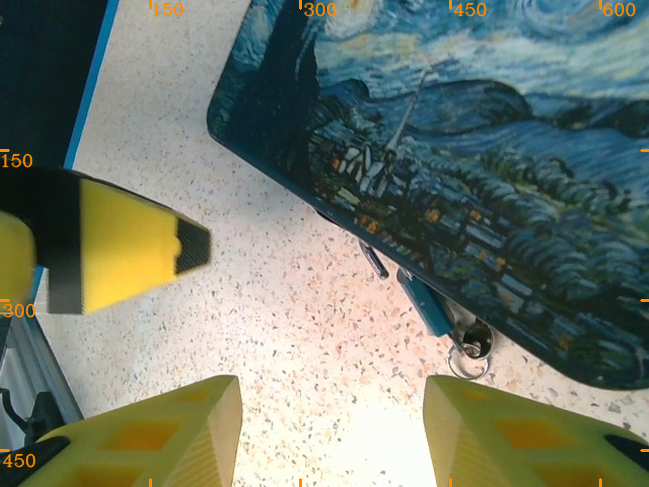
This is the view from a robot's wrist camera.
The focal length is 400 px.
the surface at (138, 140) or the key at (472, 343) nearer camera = key at (472, 343)
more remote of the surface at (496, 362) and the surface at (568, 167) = surface at (496, 362)
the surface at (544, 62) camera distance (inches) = 3
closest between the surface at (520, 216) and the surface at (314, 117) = surface at (520, 216)
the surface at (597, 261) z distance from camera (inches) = 3
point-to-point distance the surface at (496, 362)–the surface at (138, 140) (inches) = 15
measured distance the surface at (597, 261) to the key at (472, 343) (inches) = 4
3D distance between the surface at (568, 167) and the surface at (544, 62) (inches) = 1
